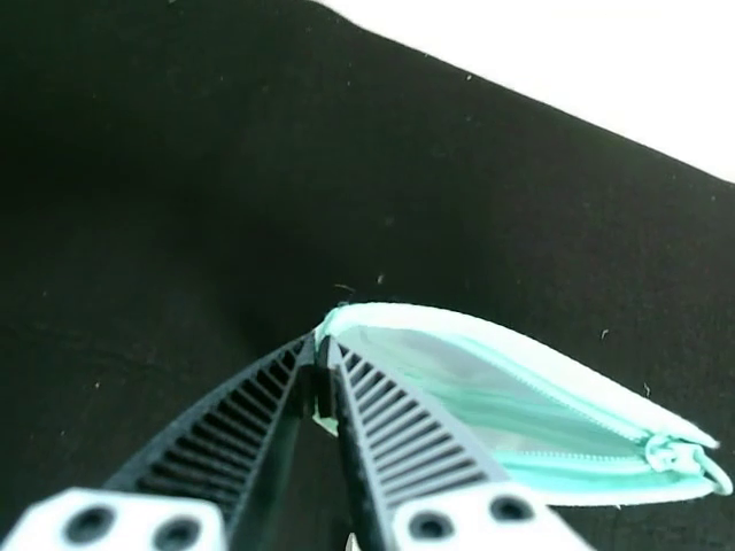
Q: What's the distance from my viewpoint to the point at (698, 271)?
Options: 30.6 cm | 45.8 cm | 20.4 cm | 68.5 cm
A: 30.6 cm
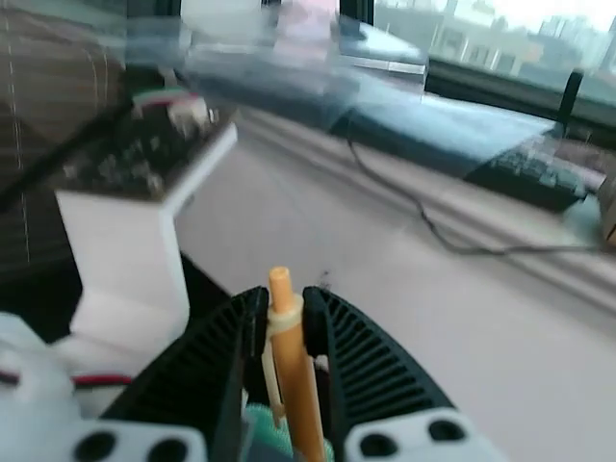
Q: What's the distance from my viewpoint to the point at (496, 303)?
Options: 24.4 cm | 90.4 cm | 58.4 cm | 37.8 cm
A: 37.8 cm
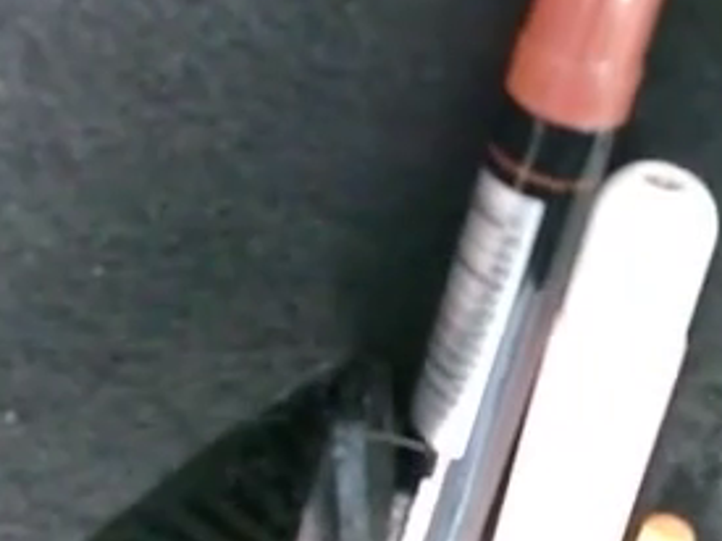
Q: What's the distance from my viewpoint to the white pen at (610, 368)?
Options: 6.5 cm | 2.0 cm | 11.7 cm | 3.6 cm
A: 11.7 cm
